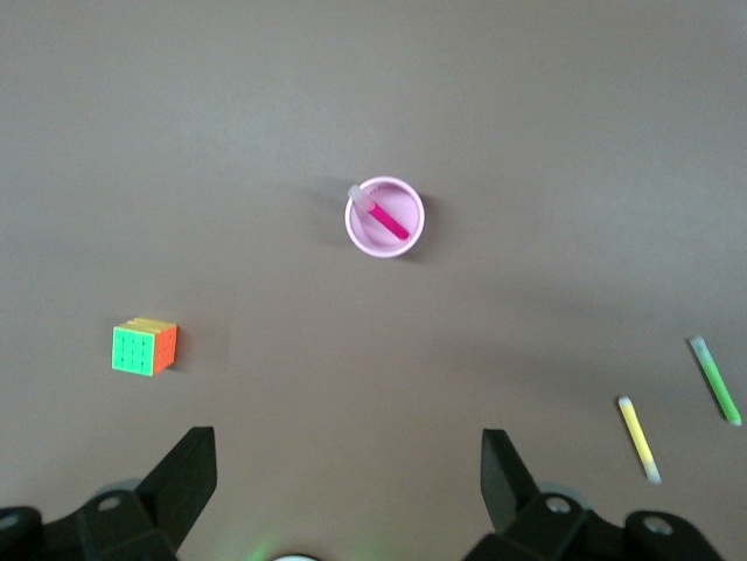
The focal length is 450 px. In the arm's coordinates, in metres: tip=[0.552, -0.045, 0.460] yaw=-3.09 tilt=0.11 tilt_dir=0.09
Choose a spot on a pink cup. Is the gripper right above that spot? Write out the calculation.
Pink cup: pixel (375, 246)
Spot straight below the gripper: (407, 299)
Error right in the image ≈ -0.036 m
Error up in the image ≈ 0.074 m
Image right, in the arm's axes = (cos(yaw), sin(yaw)) = (cos(-3.09), sin(-3.09)) = (-0.999, -0.052)
Image up, in the arm's axes = (-sin(yaw), cos(yaw)) = (0.052, -0.999)
Move = error right × image right + error up × image up = -0.036 × (-0.999, -0.052) + 0.074 × (0.052, -0.999) = (0.040, -0.072) m
Goal = tip + move = (0.552, -0.045) + (0.040, -0.072) = (0.592, -0.117) m
Distance to move = √(0.040² + (-0.072)²) = 0.082 m
Lined up (within 0.02 m)? 0.082 ≥ 0.02, so no
